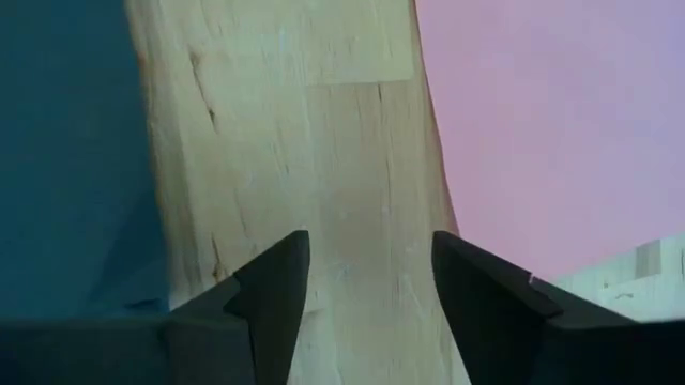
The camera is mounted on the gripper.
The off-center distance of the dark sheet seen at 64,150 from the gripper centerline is 9.0 centimeters to the left.
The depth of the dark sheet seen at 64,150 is 10.0 centimeters.
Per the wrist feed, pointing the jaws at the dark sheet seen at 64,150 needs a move up.
